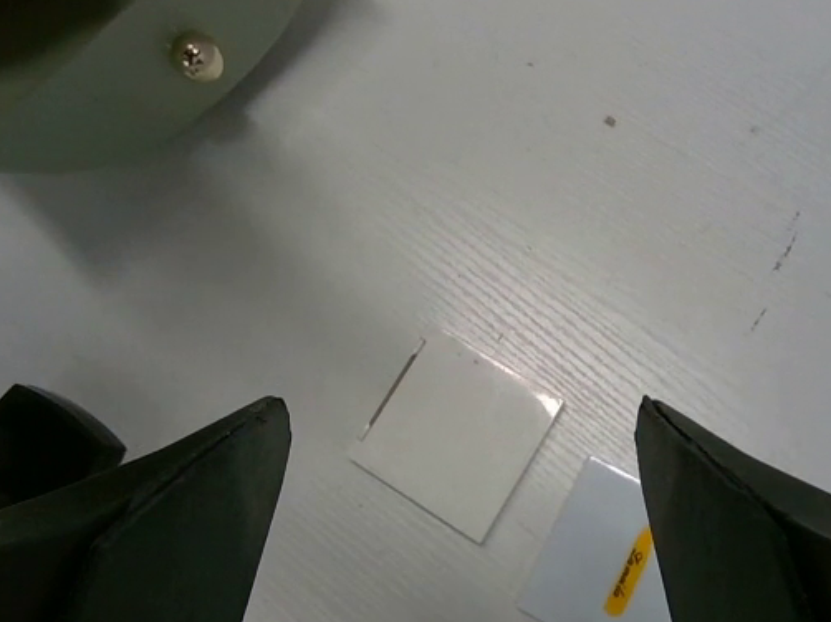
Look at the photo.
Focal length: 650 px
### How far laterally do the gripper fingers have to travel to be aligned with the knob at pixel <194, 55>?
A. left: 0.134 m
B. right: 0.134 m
A

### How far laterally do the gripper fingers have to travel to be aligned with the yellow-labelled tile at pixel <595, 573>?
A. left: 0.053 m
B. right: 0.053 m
B

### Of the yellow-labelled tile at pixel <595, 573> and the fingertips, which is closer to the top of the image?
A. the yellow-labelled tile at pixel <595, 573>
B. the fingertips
B

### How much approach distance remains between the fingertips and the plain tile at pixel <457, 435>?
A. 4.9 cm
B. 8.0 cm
B

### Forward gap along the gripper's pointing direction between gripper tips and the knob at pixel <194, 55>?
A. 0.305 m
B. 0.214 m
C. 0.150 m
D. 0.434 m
B

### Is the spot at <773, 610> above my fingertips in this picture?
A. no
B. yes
A

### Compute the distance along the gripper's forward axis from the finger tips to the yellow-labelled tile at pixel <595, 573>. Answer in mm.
20 mm

